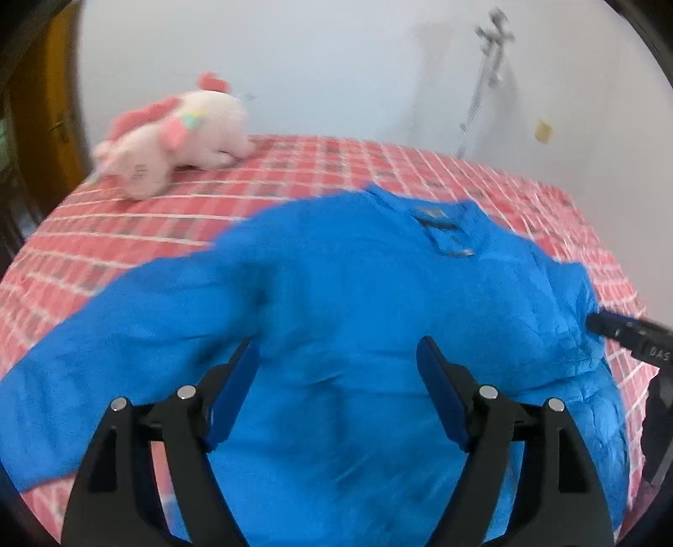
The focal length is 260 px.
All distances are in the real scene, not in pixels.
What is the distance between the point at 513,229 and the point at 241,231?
443 millimetres

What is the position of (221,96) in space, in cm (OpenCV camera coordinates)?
(-21.3, -33.0, 35.6)

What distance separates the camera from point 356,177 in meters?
0.422

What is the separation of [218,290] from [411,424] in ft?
0.554

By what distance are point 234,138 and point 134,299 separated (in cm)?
36.7

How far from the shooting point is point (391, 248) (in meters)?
0.271

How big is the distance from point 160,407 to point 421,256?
0.268 m

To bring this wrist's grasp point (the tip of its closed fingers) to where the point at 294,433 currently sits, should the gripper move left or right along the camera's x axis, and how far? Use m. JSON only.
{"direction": "left", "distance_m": 0.026}

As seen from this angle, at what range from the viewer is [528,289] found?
10.22 inches

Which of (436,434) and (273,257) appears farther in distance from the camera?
(273,257)

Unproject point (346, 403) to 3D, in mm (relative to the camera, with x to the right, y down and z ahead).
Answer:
(7, 84, 155)

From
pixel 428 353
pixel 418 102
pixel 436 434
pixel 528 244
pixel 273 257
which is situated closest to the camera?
pixel 428 353

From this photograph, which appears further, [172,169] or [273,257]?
[172,169]

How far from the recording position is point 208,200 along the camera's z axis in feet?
1.107

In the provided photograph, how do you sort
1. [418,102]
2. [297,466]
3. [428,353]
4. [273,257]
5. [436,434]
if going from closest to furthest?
1. [428,353]
2. [297,466]
3. [436,434]
4. [273,257]
5. [418,102]

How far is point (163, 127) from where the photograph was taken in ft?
0.958

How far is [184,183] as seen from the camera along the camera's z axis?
37.1 centimetres

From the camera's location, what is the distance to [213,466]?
4.38 inches

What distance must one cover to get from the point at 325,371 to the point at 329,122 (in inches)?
43.29

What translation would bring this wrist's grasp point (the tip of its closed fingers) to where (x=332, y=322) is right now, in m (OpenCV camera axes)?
(-0.003, 0.001, 0.068)

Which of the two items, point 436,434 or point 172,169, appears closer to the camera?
point 436,434

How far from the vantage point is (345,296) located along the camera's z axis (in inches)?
8.56

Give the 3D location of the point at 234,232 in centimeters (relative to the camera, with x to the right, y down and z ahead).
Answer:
(-10.6, -4.5, 25.3)

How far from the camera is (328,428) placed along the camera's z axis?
14.2 centimetres

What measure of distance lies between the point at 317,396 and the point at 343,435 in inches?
1.25

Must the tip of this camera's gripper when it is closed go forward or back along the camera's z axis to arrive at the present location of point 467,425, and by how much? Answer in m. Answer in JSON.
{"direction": "back", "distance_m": 0.070}

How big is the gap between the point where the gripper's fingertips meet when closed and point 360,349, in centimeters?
6.1
